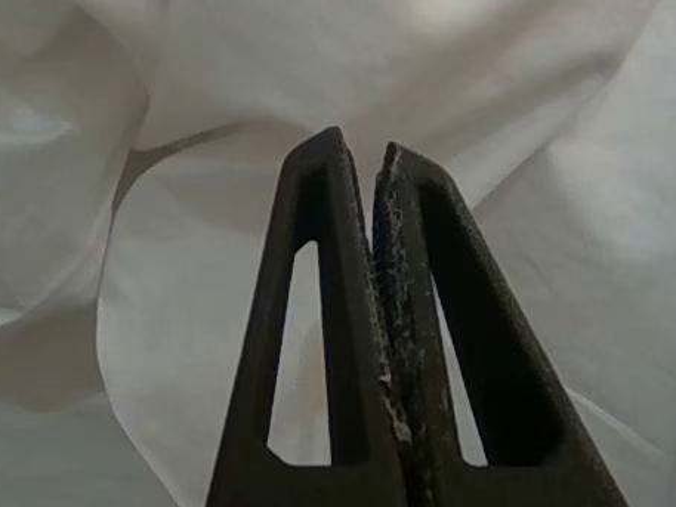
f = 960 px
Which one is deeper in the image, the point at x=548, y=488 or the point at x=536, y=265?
The point at x=536, y=265
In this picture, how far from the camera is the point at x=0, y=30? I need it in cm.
15.1 centimeters
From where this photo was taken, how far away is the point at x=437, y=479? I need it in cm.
8.1 centimeters
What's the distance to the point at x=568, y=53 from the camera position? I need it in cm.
15.9 centimeters
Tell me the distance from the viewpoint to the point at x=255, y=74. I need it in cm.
14.1 centimeters
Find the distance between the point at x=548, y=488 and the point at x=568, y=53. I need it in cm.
9.7 centimeters
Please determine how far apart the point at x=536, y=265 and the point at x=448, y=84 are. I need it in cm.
6.0 centimeters
